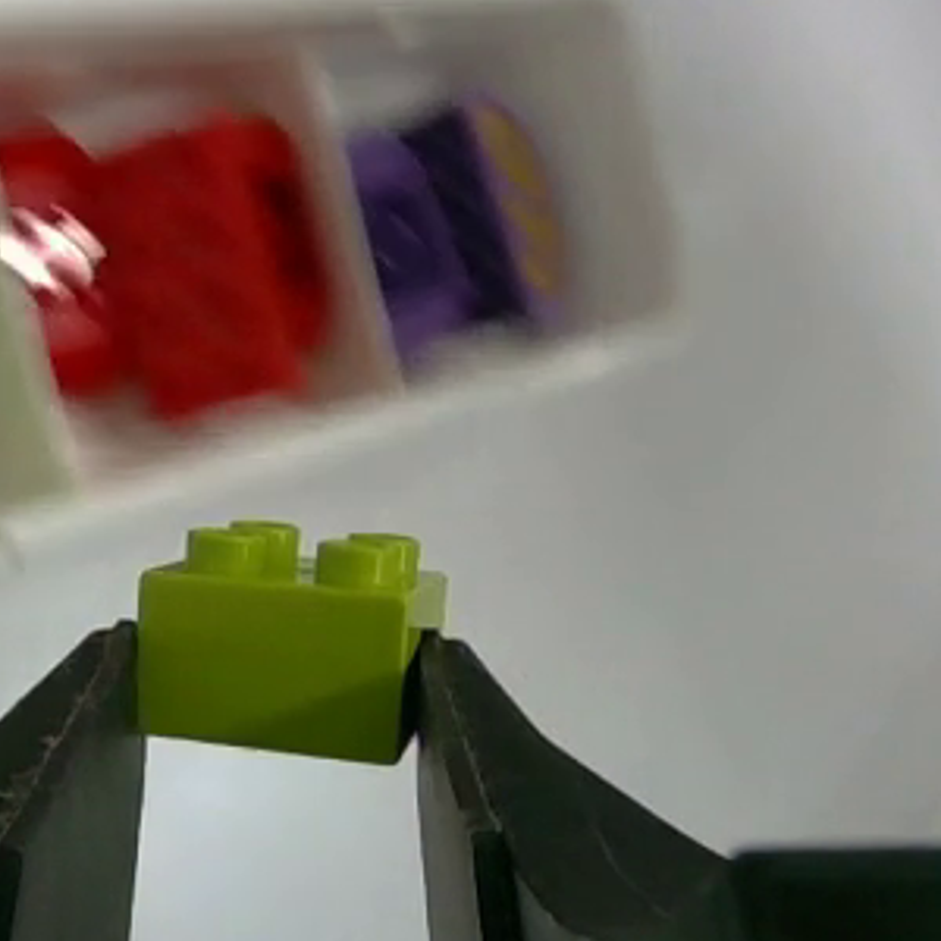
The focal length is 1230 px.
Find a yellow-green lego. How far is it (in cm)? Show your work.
Location: (268, 647)
Opposite edges: (138, 618), (412, 652)
Apparent size = √((412 - 138)² + (652 - 618)²) = 276 px
Physical size ≈ 3.1 cm
Depth = focal length × physical size / apparent size = 1230 × 3.1 / 276 = 13.8 cm
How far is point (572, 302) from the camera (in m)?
0.35
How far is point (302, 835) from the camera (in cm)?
31.6
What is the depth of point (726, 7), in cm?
43.9
